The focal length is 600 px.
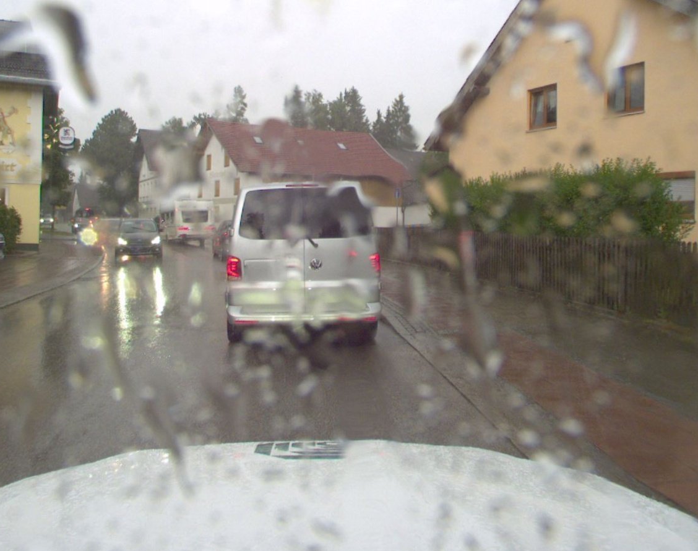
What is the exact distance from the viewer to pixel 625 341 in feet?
28.8

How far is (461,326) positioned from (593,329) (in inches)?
61.3

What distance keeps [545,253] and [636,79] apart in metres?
9.10

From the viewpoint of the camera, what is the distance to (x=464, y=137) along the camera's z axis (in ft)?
65.8

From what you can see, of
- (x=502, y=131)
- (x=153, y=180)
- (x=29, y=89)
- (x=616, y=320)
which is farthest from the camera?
(x=153, y=180)

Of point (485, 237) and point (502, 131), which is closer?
point (485, 237)

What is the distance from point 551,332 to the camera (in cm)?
760

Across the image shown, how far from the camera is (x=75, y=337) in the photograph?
7757 millimetres

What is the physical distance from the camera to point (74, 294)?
1258 centimetres

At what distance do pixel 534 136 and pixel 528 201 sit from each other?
7.13 metres

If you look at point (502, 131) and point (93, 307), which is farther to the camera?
point (502, 131)

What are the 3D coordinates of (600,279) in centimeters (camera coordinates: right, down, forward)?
(362, 2, 917)

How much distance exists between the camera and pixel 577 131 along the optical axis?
16.2 meters

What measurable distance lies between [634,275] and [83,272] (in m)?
15.3

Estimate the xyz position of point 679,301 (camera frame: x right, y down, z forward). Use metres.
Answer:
(3.91, 0.27, 7.65)

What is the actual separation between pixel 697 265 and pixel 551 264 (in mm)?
3173

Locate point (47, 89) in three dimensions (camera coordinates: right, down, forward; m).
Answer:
(-12.32, -7.46, 22.86)

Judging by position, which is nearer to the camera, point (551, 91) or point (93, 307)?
point (93, 307)

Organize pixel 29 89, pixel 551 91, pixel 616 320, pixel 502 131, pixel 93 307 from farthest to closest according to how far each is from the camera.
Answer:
pixel 29 89 → pixel 502 131 → pixel 551 91 → pixel 93 307 → pixel 616 320

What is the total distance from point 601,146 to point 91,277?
14206 millimetres

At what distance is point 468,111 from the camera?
64.9 ft

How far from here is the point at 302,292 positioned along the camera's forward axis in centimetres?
677

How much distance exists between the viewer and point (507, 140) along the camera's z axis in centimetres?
1839
